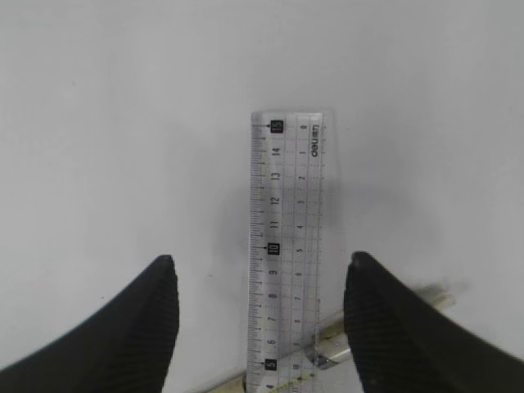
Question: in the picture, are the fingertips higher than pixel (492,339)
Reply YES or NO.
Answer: YES

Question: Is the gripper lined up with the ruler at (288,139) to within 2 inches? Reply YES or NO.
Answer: YES

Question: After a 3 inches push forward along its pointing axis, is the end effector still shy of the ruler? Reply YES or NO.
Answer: NO

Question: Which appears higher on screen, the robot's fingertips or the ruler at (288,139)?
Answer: the ruler at (288,139)

